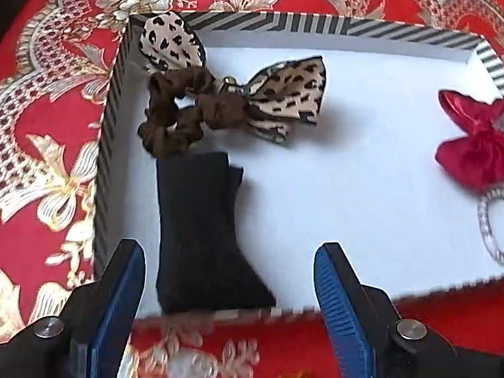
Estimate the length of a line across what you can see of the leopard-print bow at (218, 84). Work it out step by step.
True size ≈ 11.2 cm
Opposite edges: (149, 84), (324, 86)
Size in pixels = √((324 − 149)² + (86 − 84)²) = 175 px
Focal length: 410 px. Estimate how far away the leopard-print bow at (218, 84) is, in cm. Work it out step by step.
Distance from the camera = focal length × true size ÷ size in pixels = 410 × 11.2 ÷ 175 = 26.2 cm
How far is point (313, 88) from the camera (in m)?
0.259
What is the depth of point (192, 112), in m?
0.246
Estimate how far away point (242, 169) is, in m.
0.249
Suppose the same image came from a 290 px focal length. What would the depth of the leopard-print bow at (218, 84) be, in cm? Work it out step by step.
Distance from the camera = focal length × true size ÷ size in pixels = 290 × 11.2 ÷ 175 = 18.6 cm
